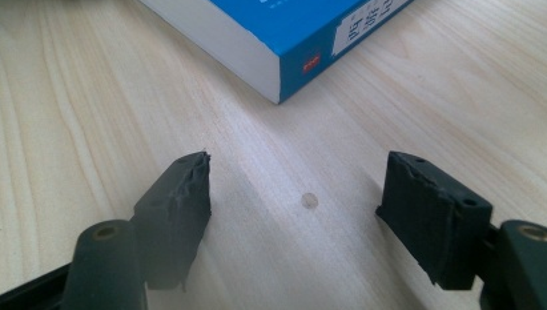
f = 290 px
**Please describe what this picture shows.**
A thick book with a blue cover lies on a pale wooden surface, partly cut off by the top of the picture. Two dark gripper fingers reach in from the lower left and lower right, with nothing held between them.

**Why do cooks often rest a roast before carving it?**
Resting helps the meat keep more of its juices when it is cut.

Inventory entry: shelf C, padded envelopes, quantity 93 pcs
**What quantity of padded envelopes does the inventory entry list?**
93 pcs

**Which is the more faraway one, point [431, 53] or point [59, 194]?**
Point [431, 53]

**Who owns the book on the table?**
Can't tell from the photo.

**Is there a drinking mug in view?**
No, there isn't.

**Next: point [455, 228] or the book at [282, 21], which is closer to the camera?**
Point [455, 228]

